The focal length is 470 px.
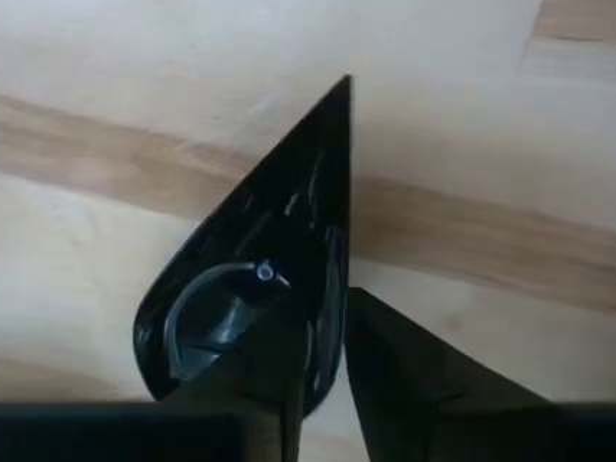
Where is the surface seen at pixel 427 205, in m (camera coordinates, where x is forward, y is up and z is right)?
(0.112, 0.006, 0.028)

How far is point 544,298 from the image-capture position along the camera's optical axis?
11.8 cm

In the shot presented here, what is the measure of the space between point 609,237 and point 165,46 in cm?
11.0

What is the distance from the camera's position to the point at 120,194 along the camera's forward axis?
11.6cm

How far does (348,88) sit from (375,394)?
61 mm

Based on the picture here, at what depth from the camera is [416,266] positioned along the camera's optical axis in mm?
118

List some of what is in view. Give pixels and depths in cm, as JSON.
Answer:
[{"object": "teardrop plate", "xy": [250, 275], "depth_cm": 9.7}]

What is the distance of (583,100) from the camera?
0.100 metres

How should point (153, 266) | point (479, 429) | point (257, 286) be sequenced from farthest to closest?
point (153, 266)
point (257, 286)
point (479, 429)

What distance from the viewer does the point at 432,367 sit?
0.225ft

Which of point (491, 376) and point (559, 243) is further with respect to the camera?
point (559, 243)

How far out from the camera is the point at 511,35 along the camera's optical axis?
97 millimetres

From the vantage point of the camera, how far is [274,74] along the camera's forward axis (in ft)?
0.336

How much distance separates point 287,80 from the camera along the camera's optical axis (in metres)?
0.103

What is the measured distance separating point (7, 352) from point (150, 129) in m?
0.088

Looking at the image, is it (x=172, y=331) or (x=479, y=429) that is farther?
(x=172, y=331)

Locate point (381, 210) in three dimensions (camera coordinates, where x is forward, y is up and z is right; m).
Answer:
(0.113, 0.005, 0.017)

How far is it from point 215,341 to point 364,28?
0.240 feet
